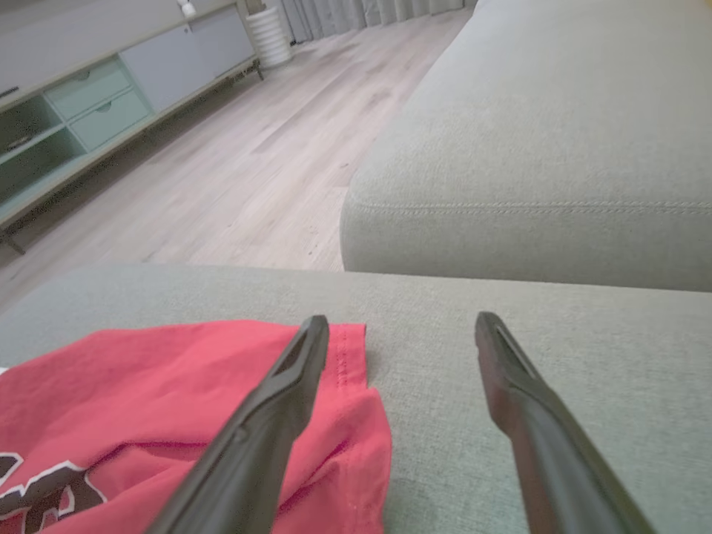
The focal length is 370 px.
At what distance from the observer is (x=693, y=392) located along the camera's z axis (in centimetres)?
15.4

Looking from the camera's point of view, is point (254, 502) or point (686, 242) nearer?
point (254, 502)

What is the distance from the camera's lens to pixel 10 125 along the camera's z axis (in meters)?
1.742

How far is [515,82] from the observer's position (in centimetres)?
51.9

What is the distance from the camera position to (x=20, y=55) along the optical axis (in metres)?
1.930

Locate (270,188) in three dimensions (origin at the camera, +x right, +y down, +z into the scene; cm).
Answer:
(-30.8, -28.6, 140.8)

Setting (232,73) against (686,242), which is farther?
(232,73)

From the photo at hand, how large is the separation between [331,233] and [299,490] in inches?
36.36

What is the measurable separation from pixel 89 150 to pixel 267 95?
1081 millimetres

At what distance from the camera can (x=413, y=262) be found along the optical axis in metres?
0.442

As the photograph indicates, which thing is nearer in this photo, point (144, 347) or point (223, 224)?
point (144, 347)

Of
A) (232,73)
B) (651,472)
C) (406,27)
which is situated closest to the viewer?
(651,472)

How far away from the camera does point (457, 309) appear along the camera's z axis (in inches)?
9.80

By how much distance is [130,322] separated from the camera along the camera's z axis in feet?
1.159

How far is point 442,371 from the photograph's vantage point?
205mm

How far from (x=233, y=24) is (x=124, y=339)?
2936 mm

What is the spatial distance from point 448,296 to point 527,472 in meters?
0.207

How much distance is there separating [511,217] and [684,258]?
0.538ft

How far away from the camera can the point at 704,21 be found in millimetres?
551

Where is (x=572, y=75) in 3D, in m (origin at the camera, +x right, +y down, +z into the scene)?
(0.295, -0.263, 0.485)

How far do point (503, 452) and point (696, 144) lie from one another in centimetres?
37.4

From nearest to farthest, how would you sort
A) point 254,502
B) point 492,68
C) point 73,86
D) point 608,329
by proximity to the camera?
point 254,502 → point 608,329 → point 492,68 → point 73,86

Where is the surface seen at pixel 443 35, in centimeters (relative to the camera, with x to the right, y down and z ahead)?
(56.5, -148.8, 240.6)
